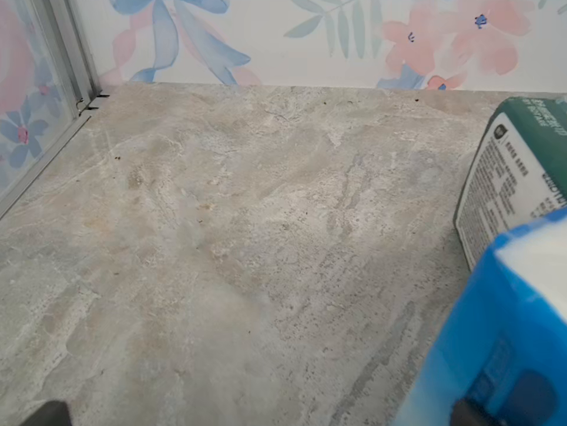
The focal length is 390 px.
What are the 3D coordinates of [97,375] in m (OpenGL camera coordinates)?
(-0.097, -0.078, -0.204)

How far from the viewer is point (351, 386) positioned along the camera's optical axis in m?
0.20

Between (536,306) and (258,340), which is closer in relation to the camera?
(536,306)

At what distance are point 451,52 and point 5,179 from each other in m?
0.47

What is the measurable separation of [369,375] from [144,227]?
174 millimetres

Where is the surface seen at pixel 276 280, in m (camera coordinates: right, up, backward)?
(-0.005, -0.038, -0.245)

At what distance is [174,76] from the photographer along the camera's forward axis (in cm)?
46.1

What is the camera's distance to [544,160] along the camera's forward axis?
0.18 meters

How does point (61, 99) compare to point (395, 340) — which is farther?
point (61, 99)

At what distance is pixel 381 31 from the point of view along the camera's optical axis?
417 millimetres

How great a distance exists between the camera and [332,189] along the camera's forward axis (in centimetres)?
30.4

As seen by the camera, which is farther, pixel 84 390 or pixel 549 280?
pixel 84 390

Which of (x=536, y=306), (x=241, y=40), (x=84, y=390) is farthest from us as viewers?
(x=241, y=40)

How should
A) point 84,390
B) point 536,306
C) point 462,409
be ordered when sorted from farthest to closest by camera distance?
point 84,390 > point 462,409 > point 536,306

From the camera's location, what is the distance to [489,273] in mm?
81

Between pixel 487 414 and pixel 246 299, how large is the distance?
162 mm

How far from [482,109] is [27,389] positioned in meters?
0.41

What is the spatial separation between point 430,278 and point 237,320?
0.388 ft

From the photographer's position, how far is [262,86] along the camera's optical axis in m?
0.43

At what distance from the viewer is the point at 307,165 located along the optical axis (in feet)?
1.07

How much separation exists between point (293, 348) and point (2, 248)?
8.44 inches

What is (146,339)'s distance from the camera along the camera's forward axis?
218 mm

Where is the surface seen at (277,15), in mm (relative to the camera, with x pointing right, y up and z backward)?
(-7, 199, -415)
